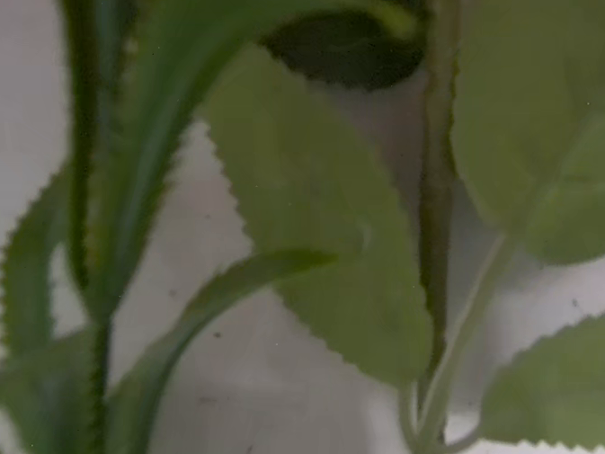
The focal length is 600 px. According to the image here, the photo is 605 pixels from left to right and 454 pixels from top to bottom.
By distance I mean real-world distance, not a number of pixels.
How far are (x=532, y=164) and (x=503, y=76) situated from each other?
0.44 inches

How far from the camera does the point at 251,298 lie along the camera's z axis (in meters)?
0.098

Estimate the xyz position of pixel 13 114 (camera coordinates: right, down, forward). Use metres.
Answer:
(-0.036, -0.014, 0.092)

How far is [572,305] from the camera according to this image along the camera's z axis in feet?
0.321

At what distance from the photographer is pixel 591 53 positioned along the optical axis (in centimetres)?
6.8

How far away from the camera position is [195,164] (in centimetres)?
9.4

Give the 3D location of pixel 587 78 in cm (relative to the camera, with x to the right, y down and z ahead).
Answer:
(3.5, -1.7, 6.9)

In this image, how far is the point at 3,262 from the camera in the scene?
9.6cm

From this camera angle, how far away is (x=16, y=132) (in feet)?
0.303

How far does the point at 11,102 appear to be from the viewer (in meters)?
0.091

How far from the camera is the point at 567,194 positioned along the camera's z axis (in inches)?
2.83

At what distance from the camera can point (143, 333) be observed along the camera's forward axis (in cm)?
9.9

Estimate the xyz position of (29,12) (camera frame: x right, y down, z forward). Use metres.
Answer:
(-0.033, -0.026, 0.089)
